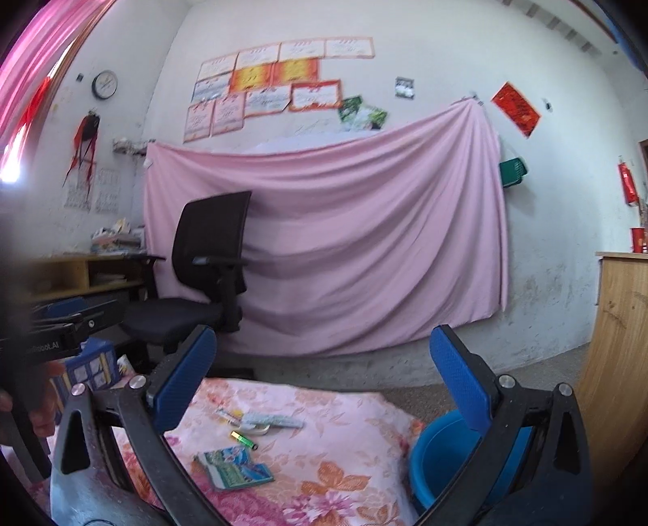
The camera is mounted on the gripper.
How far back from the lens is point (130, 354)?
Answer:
112.6 centimetres
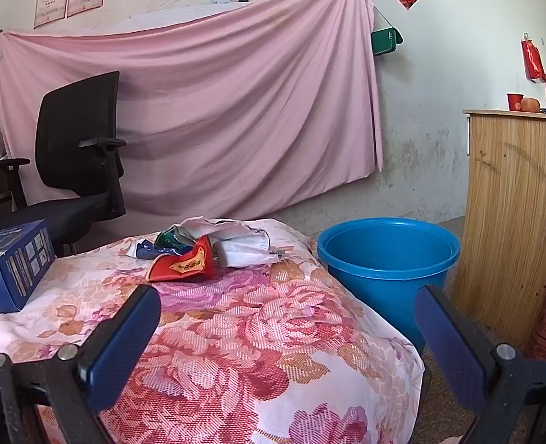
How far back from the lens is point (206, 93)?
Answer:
116.4 centimetres
